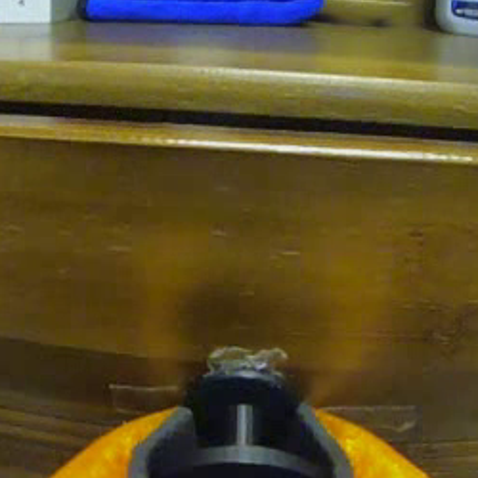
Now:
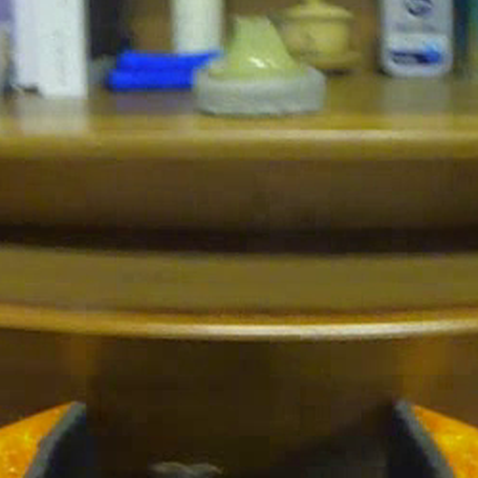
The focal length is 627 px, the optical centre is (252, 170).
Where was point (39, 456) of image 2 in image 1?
on the gripper
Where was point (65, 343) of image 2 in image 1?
moved
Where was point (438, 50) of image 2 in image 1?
out of view
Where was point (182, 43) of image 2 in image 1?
out of view
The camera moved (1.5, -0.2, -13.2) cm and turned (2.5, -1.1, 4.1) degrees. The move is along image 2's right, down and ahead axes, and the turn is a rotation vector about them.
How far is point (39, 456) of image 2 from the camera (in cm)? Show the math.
In image 1: it moves with the camera, so can't triangulate
Depth: about 10.9 cm
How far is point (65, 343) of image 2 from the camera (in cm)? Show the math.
In image 1: it moved, so can't triangulate
Depth: about 13.5 cm
